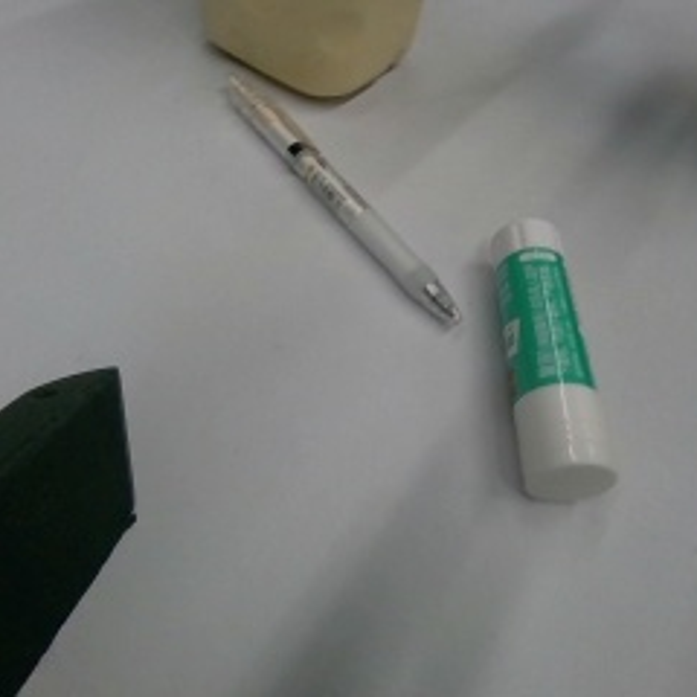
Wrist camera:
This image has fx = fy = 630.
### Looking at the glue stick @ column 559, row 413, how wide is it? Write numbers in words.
two centimetres

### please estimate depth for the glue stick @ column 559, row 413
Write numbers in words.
eighteen centimetres

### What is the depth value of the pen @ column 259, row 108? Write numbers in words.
twenty-six centimetres

